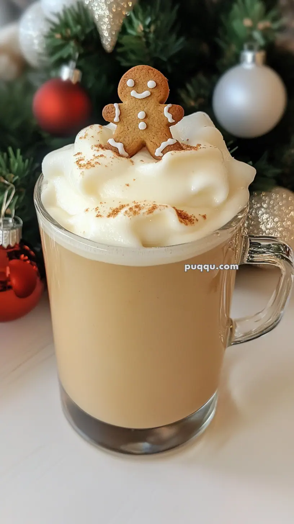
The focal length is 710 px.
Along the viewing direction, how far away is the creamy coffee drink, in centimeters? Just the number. 28.9
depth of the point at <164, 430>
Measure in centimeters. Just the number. 35.4
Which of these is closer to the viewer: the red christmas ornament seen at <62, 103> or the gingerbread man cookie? gingerbread man cookie
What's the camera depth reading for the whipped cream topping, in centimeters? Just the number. 29.7
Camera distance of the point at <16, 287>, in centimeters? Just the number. 39.7
